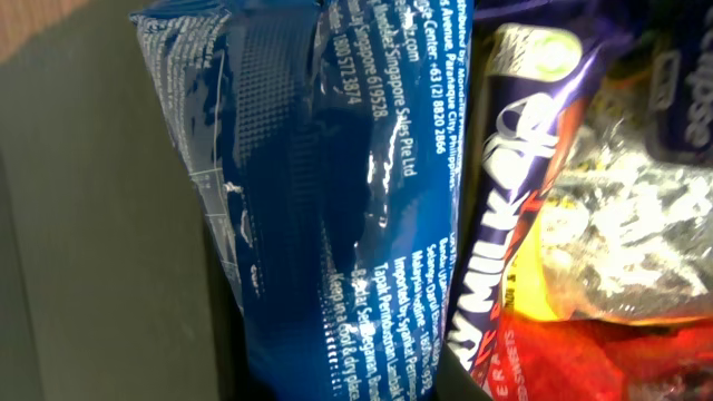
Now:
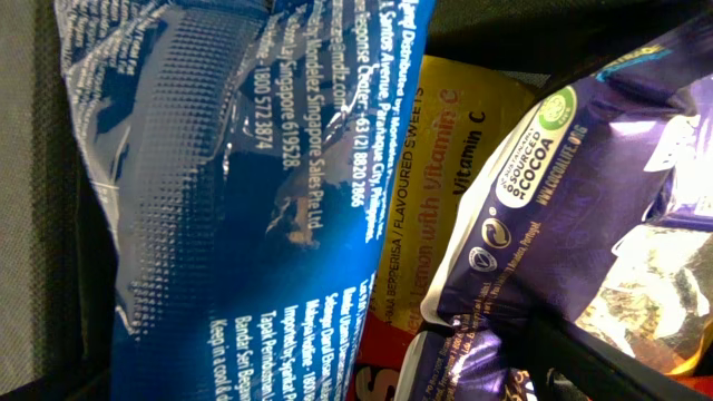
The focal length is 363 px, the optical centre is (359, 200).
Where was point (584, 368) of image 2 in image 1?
on the gripper
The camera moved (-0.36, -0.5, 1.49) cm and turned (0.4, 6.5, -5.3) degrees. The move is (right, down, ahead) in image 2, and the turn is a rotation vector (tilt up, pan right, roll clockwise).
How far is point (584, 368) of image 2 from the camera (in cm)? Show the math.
Match in image 1: it moves with the camera, so can't triangulate
Estimated depth ≈ 7.2 cm
